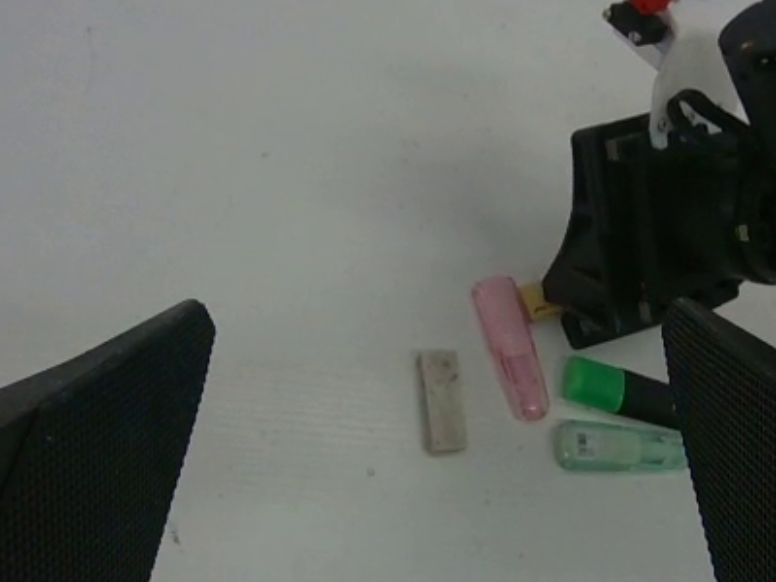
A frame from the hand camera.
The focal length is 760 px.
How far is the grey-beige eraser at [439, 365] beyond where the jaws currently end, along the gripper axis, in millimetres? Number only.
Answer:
142
